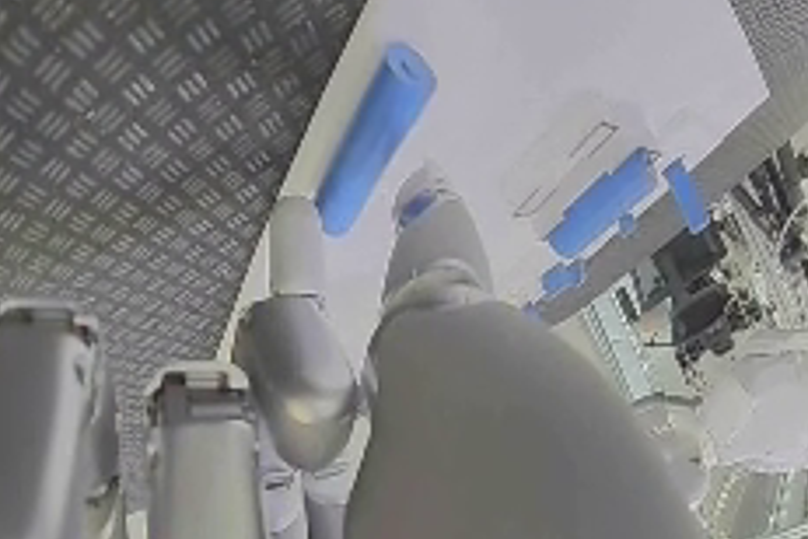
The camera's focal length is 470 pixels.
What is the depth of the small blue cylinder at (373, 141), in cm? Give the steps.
Actual span ≈ 5.1 cm
Edges: (330, 230), (417, 55)
Apparent span = √((417 − 330)² + (230 − 55)²) = 195 px
Depth = focal length × actual span / apparent span = 470 × 5.1 / 195 = 12.3 cm
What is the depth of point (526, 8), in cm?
12.3
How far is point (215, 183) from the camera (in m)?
0.13
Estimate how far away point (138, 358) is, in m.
0.19
